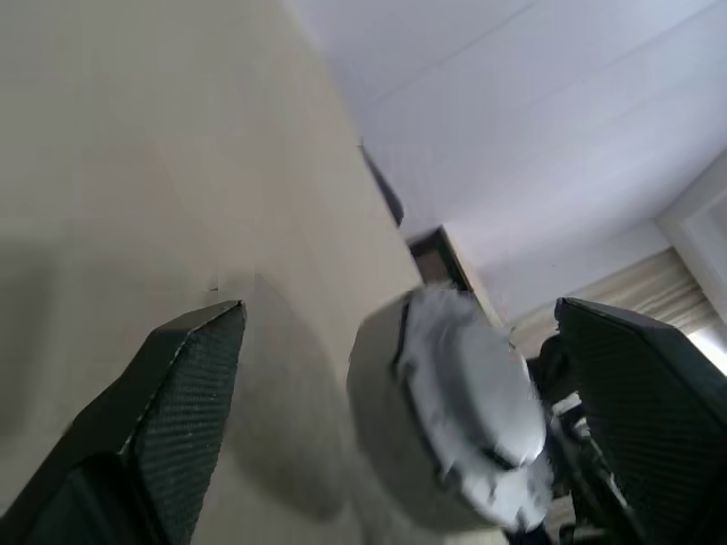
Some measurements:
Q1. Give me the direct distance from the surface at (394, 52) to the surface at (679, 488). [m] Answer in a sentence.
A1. The 3D distance between the surface at (394, 52) and the surface at (679, 488) comes to 0.916 m.

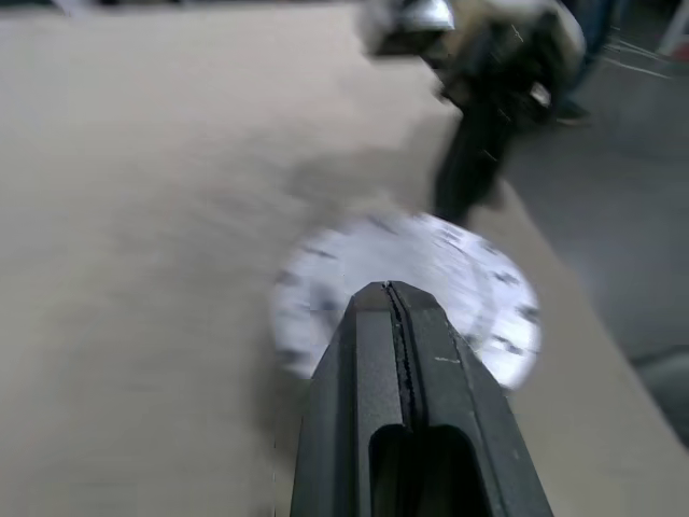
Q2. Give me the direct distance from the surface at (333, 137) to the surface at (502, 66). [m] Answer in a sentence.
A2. The 3D distance between the surface at (333, 137) and the surface at (502, 66) comes to 0.120 m.

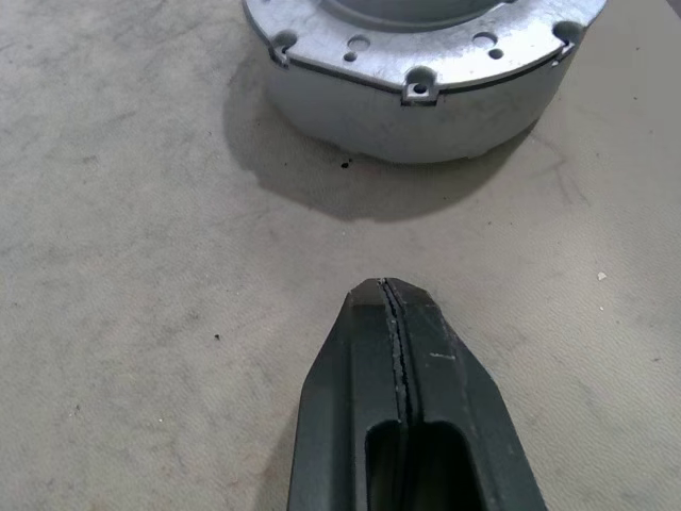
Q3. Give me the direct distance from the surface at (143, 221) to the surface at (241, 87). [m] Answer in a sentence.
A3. The 3D distance between the surface at (143, 221) and the surface at (241, 87) comes to 0.054 m.

